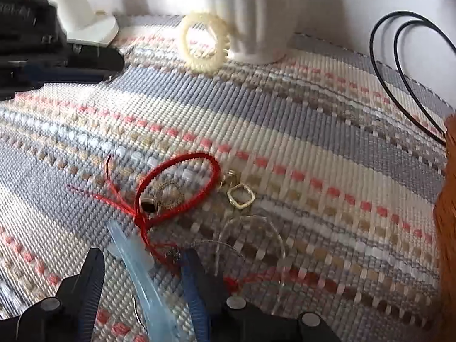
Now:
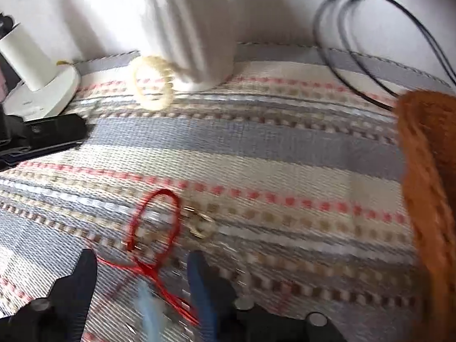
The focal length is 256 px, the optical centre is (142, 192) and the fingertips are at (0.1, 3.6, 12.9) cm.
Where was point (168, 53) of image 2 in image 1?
[230, 15]
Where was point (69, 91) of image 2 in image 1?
[105, 39]
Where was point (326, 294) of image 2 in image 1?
[359, 298]
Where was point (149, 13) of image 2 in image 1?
out of view
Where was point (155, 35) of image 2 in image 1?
out of view
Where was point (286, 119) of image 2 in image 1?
[335, 112]
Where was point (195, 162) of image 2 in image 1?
[240, 129]
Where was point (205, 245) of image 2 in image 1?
[241, 217]
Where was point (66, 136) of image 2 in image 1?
[105, 65]
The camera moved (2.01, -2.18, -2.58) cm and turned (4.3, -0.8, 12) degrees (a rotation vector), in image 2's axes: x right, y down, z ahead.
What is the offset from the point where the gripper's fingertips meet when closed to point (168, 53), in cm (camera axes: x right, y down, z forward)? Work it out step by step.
In image 1: (230, 15)
Lens distortion: too large to triangulate
Depth by eye ≈ 19.1 cm
Right of the camera ≈ 2.1 cm
Down from the camera ≈ -11.6 cm
From the fingertips = (right, down, depth) − fingertips = (2.1, -11.6, 19.1) − (0.1, 3.6, 12.9) = (2.0, -15.2, 6.2) cm
Would the fingertips close on that exact spot? no
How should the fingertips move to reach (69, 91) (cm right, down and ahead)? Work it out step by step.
In image 1: (105, 39)
Lens distortion: too large to triangulate
Depth by eye ≈ 30.1 cm
Right of the camera ≈ -9.5 cm
Down from the camera ≈ -12.9 cm
From the fingertips = (right, down, depth) − fingertips = (-9.5, -12.9, 30.1) − (0.1, 3.6, 12.9) = (-9.6, -16.5, 17.2) cm
Would the fingertips close on that exact spot? no
